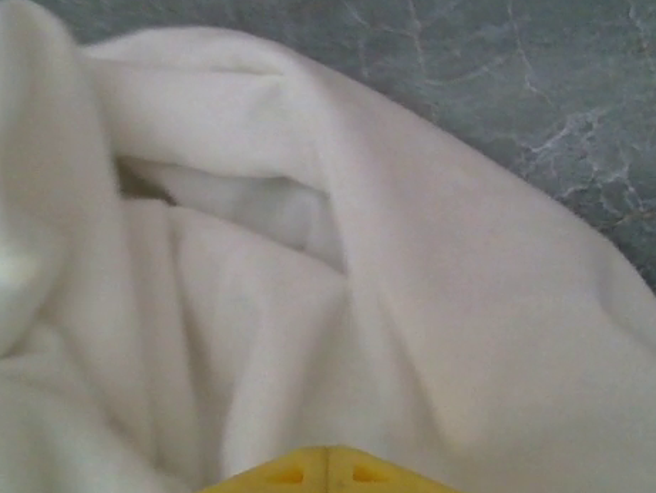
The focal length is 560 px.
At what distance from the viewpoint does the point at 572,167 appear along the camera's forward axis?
0.394 ft

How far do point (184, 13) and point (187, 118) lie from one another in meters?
0.055

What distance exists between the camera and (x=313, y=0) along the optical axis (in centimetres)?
14.6

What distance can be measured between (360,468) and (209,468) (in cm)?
5.2

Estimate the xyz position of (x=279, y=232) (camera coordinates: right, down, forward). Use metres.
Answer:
(-0.012, -0.003, 0.133)

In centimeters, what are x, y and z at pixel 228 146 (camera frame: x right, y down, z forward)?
(-2.2, -2.3, 12.6)

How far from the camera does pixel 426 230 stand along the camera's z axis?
0.102 m

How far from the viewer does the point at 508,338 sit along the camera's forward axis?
9.4 centimetres

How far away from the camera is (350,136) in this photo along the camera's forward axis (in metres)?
0.108

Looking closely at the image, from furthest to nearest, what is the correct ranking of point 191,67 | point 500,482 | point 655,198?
point 191,67
point 655,198
point 500,482

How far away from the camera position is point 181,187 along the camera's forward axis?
0.456 feet

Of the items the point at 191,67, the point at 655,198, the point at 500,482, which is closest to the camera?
the point at 500,482

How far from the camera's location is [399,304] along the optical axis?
98 mm

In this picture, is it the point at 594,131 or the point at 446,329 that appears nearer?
the point at 446,329

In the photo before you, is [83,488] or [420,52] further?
[420,52]

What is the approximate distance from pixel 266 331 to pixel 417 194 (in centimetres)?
4.0

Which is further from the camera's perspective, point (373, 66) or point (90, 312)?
point (373, 66)

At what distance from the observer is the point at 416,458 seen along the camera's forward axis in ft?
0.312

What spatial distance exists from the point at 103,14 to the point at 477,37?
0.398ft

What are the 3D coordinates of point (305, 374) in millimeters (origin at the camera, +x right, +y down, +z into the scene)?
(-5, 25, 109)

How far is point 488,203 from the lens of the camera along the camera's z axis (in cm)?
10.6

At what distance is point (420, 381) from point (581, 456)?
28 millimetres

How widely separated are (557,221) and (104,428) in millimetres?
95
